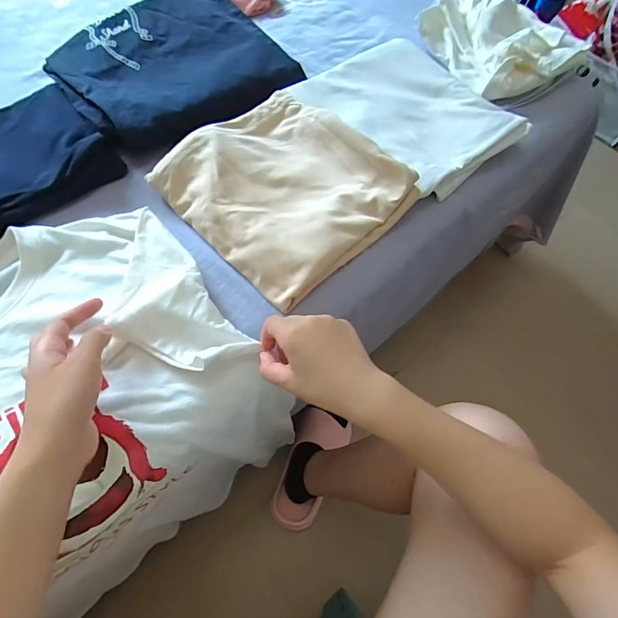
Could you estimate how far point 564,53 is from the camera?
1.736ft

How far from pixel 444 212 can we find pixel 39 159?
488 mm

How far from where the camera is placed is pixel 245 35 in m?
0.545

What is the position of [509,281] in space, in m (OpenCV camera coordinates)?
(0.537, -0.074, 1.021)

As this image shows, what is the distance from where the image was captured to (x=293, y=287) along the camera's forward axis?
1.284 feet

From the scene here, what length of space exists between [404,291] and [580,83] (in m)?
0.410

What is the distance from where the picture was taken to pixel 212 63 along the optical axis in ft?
1.711

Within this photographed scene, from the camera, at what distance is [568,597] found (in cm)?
27.4

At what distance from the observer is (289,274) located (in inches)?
15.36

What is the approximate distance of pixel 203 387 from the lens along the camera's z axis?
0.362 meters

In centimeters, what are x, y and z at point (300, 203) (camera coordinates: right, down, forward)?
(-0.9, -12.1, 43.7)

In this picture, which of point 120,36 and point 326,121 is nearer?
point 326,121

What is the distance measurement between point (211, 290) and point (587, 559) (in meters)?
0.382

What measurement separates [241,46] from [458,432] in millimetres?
569

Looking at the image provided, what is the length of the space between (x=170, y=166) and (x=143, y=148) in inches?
2.44

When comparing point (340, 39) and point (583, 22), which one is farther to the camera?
point (583, 22)

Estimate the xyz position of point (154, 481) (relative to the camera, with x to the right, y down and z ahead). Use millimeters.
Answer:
(-137, 153, 350)

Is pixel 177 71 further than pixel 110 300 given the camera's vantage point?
Yes

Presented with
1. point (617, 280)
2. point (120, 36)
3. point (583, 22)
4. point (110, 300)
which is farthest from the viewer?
point (617, 280)

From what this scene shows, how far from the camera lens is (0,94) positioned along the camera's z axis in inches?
20.26

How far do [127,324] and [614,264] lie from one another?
5.028ft

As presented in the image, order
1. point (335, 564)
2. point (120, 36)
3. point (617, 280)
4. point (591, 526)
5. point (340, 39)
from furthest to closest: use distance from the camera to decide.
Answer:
1. point (617, 280)
2. point (335, 564)
3. point (340, 39)
4. point (120, 36)
5. point (591, 526)

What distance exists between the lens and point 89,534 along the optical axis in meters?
0.328
